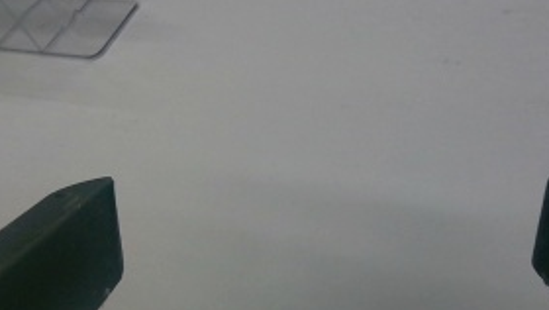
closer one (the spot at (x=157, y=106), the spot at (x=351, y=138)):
spot at (x=351, y=138)
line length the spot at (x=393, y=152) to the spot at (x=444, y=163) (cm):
2
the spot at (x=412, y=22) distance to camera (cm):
24
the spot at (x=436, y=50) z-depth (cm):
22
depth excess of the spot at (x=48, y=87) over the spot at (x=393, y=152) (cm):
7
